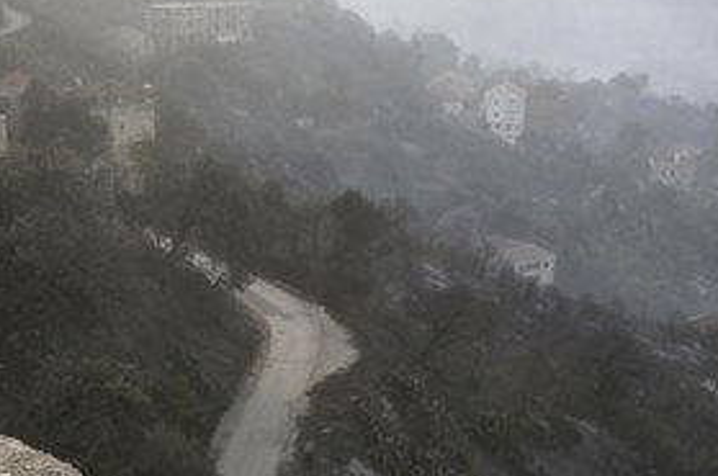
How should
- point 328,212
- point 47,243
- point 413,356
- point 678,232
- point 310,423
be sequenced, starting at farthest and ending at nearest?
point 678,232
point 328,212
point 413,356
point 310,423
point 47,243

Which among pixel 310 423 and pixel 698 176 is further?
pixel 698 176

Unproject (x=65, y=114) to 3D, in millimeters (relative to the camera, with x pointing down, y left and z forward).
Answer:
(-3248, 7677, 28089)

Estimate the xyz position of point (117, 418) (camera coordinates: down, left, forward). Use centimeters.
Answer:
(254, 340, 1516)

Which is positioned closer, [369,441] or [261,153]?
[369,441]

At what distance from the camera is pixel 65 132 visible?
27.3 m

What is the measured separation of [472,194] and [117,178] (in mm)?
31852

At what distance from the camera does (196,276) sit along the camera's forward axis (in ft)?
83.8

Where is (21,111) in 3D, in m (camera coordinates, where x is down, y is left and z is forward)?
(-3.42, 9.08, 28.77)

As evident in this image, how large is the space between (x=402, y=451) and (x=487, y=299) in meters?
15.7

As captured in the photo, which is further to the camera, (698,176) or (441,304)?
(698,176)

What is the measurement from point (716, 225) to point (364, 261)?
41.0 metres

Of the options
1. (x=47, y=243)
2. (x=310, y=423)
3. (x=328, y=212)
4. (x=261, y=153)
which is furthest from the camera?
(x=261, y=153)

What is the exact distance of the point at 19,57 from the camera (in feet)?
121

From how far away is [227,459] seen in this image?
63.8 ft

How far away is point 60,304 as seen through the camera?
48.8 ft

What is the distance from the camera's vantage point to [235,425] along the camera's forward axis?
2075 centimetres

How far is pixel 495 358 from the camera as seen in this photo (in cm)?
3358

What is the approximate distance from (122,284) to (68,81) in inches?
870

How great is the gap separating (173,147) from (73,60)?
33.0ft

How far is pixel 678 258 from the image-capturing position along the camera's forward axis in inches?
2479

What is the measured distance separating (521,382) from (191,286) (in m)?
10.6

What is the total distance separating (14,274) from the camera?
14216 millimetres
